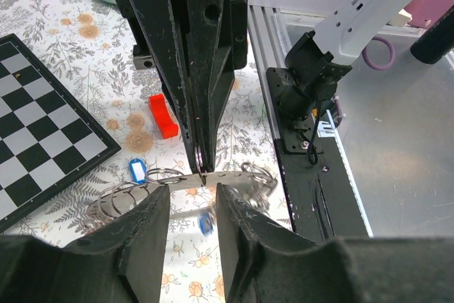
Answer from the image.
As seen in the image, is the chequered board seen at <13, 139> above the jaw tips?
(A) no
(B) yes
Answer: B
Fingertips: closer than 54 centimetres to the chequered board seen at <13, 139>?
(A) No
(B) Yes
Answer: B
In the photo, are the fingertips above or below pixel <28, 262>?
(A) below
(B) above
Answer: B
